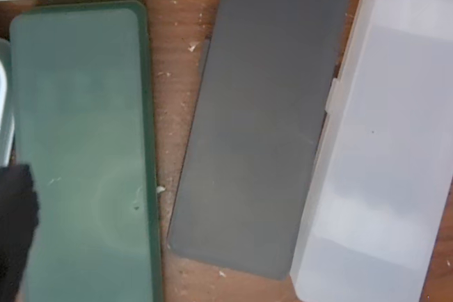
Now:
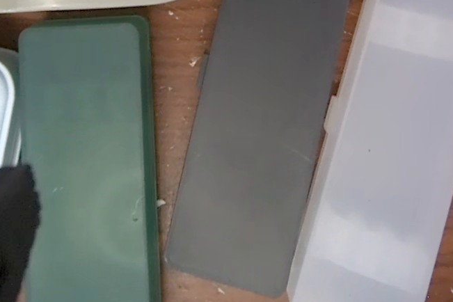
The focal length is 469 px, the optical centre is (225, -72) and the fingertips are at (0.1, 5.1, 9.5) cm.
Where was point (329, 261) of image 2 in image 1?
[332, 242]
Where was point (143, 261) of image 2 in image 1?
[145, 249]
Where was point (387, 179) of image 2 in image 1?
[388, 159]
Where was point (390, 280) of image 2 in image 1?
[391, 256]
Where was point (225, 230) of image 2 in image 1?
[229, 215]
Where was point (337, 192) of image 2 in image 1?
[340, 173]
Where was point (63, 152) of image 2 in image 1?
[59, 142]
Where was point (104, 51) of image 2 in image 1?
[100, 37]
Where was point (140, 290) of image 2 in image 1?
[142, 277]
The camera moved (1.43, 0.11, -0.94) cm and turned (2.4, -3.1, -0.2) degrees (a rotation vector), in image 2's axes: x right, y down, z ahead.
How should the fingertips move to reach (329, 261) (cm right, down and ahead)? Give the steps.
Same point in image 1: (332, 242)
Lens distortion: small
Corrected for the turn = (332, 242) rotated by (-2.4, 3.1, 0.2) degrees = (362, 277)
Disparity in x = 362 − 329 = 33 px
Pixels from centre = 362 − 225 = 137 px
Depth = (focal length × move right − pixels from centre × move ahead) / disparity = (469 × 1.43 − 137 × (-0.94)) / 33 = (670.67 − (-128.78)) / 33 = 799.45 / 33 = 24.2 cm
Right of the camera ≈ 5.3 cm
Down from the camera ≈ 16.1 cm
From the fingertips = (right, down, depth) − fingertips = (5.3, 16.1, 24.2) − (0.1, 5.1, 9.5) = (5.2, 11.0, 14.7) cm
Would the fingertips close on that exact spot? no
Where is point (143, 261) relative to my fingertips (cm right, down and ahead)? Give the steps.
Same point in image 1: (145, 249)
Lens distortion: small
Corrected for the turn = (145, 249) rotated by (-2.4, 3.1, 0.2) degrees = (168, 276)
Disparity in x = 168 − 143 = 25 px
Pixels from centre = 168 − 225 = -57 px
Depth = (focal length × move right − pixels from centre × move ahead) / disparity = (469 × 1.43 − (-57) × (-0.94)) / 25 = (670.67 − 53.58) / 25 = 617.09 / 25 = 24.7 cm
Right of the camera ≈ -4.4 cm
Down from the camera ≈ 16.4 cm
From the fingertips = (right, down, depth) − fingertips = (-4.4, 16.4, 24.7) − (0.1, 5.1, 9.5) = (-4.5, 11.3, 15.2) cm
Would the fingertips close on that exact spot? no
